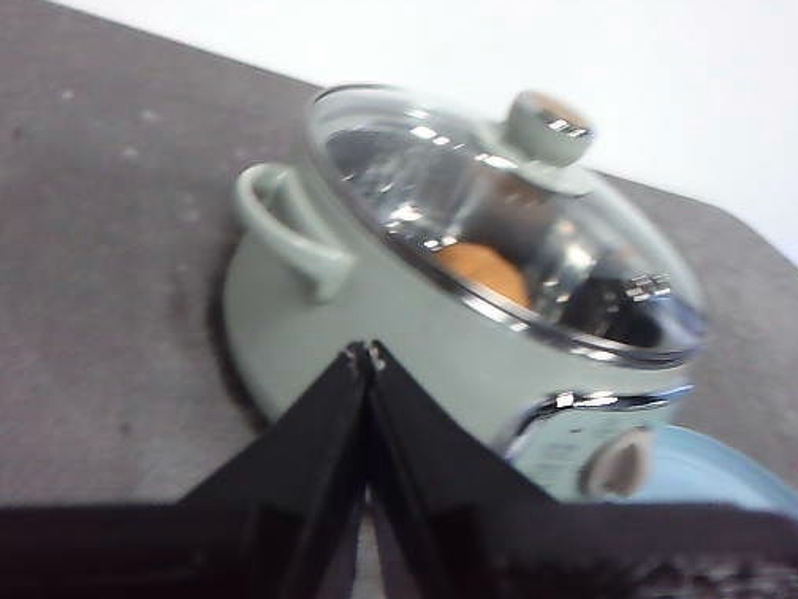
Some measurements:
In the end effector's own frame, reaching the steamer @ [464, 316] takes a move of 4.0 cm right, 6.5 cm down and 14.0 cm forward.
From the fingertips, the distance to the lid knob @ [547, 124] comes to 24.5 cm.
